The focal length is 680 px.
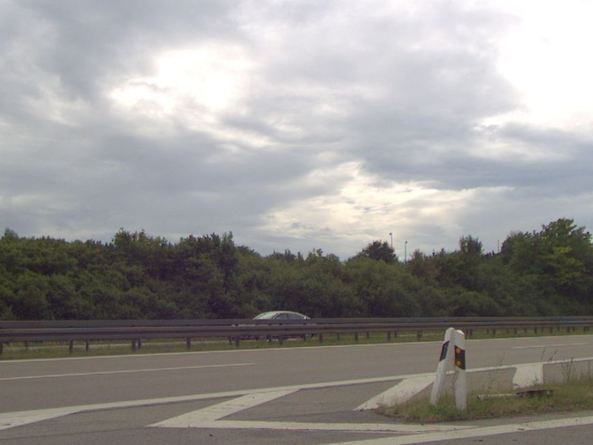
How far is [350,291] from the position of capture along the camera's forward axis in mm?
53937

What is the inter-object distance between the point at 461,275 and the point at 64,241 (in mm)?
44602

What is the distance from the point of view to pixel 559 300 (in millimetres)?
80312

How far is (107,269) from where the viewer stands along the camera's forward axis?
1620 inches

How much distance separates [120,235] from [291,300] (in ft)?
43.0

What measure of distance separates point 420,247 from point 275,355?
2269 inches

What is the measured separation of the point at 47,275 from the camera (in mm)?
36699

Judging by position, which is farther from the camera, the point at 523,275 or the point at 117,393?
the point at 523,275

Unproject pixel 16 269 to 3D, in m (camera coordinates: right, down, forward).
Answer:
(-16.05, 2.53, 37.13)

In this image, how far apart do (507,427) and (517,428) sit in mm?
101

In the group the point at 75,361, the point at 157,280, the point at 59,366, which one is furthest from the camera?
the point at 157,280

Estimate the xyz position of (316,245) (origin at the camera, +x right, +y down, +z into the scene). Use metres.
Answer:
(1.78, 2.24, 67.54)

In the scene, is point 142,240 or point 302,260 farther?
point 302,260

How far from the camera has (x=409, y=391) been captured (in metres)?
9.51

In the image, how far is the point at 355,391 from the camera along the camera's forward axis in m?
10.3

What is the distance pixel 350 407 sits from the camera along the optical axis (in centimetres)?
882

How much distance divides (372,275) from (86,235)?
87.9 feet

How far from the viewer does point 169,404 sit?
8682mm

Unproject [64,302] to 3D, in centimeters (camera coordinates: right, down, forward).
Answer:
(-1299, 422, 3633)

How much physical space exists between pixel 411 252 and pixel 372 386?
204 ft

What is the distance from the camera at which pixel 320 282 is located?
52.7m

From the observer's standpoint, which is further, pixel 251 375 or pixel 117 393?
pixel 251 375

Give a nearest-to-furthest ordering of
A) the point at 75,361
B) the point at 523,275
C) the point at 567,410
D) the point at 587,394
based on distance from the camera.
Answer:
the point at 567,410
the point at 587,394
the point at 75,361
the point at 523,275
